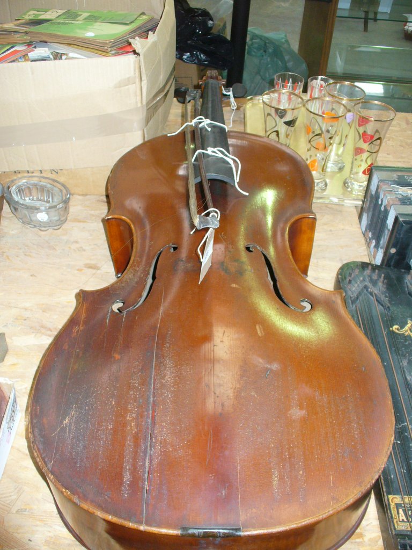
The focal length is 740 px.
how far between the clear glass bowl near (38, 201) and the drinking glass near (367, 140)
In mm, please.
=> 619
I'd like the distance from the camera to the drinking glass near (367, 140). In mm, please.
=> 1351
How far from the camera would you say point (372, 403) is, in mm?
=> 935
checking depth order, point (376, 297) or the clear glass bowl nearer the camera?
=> point (376, 297)
